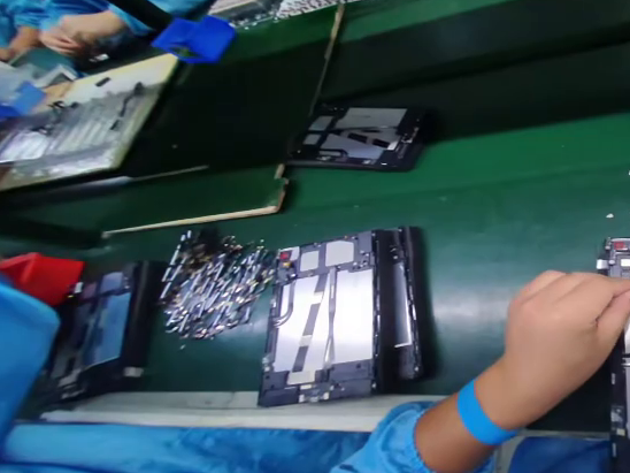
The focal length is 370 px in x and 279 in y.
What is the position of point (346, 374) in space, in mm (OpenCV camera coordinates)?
(31, 198, 450)

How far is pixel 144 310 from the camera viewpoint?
32.76 inches

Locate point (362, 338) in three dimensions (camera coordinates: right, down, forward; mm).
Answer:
(47, 151, 455)

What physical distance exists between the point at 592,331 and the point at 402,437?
0.198 m

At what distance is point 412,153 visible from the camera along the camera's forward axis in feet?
1.881

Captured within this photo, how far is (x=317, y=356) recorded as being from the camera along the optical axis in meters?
0.492

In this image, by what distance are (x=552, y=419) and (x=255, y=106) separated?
2.898ft

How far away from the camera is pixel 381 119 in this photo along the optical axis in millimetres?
636

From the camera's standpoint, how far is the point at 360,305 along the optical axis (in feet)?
1.563

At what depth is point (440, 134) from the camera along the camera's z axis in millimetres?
552

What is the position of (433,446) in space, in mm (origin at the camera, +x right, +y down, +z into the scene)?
(80, 213, 286)

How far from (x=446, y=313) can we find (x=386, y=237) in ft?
0.500

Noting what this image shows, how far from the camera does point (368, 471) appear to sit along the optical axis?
0.315m

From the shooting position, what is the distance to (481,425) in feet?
0.829

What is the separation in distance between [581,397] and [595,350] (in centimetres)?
15.5

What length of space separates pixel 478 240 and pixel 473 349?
17.4 cm

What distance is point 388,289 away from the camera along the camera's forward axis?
1.595ft
